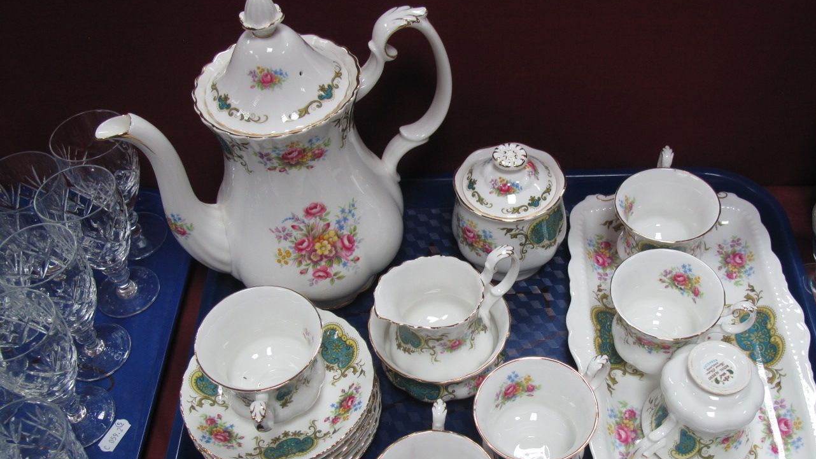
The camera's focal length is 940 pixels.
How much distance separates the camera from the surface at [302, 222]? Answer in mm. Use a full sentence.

The z-distance from the camera to the surface at [302, 222] is 623 mm.

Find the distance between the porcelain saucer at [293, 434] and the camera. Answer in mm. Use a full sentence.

The distance from the camera to the porcelain saucer at [293, 434] is 596 mm.

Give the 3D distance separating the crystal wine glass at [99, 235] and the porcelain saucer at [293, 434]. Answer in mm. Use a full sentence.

The vector from the crystal wine glass at [99, 235] to the porcelain saucer at [293, 434] has a length of 220 mm.

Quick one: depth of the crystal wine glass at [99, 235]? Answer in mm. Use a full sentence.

The crystal wine glass at [99, 235] sits 676 mm from the camera.

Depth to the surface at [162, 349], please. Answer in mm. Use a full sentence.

The distance from the camera to the surface at [162, 349] is 688 mm.

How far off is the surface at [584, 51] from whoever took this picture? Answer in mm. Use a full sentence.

The distance between the lens and the surface at [584, 51] is 703 mm.

